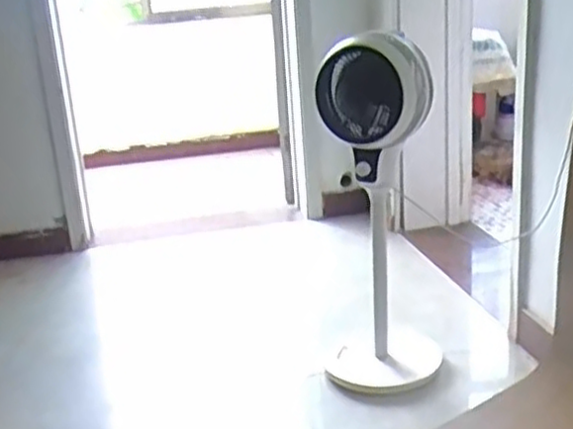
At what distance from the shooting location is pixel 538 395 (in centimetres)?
95.0

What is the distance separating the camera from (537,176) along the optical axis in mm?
1493

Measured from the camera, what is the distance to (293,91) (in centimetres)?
196.3

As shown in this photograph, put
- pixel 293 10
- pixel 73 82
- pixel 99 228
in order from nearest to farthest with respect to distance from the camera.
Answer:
1. pixel 73 82
2. pixel 293 10
3. pixel 99 228

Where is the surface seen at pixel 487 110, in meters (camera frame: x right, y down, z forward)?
(0.710, -0.369, 2.628)

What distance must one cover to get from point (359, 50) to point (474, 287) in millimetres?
1135

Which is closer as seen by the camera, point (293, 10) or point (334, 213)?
point (293, 10)

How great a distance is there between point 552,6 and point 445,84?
623 millimetres

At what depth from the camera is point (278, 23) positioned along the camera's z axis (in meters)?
1.888

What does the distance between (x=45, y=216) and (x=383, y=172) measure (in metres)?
0.842

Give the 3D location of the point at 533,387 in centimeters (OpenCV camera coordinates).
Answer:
(32.2, 22.6, 96.7)

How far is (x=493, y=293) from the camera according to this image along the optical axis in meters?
2.181

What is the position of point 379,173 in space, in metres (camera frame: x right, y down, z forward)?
(0.179, -0.079, 1.427)

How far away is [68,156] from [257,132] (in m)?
1.024

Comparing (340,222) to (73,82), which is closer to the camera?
(73,82)

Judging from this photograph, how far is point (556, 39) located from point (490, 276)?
949mm

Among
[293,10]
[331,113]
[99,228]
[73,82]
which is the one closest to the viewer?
[331,113]

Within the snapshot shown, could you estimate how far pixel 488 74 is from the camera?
8.124 feet

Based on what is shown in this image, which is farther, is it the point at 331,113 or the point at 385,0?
the point at 385,0

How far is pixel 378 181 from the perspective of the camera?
1.462 m

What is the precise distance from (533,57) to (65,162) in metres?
0.940

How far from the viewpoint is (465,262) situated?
217.4cm

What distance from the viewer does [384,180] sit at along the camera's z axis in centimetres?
147.4
